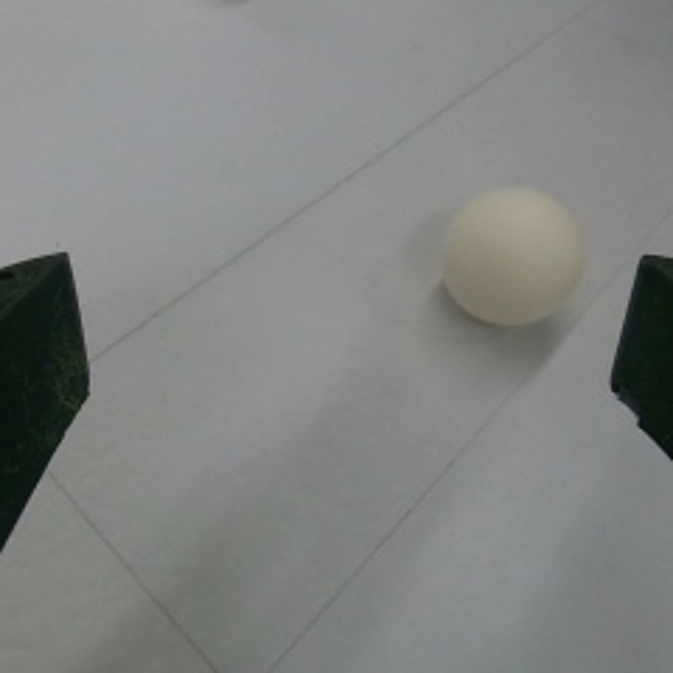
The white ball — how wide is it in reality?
About 0.036 meters across.
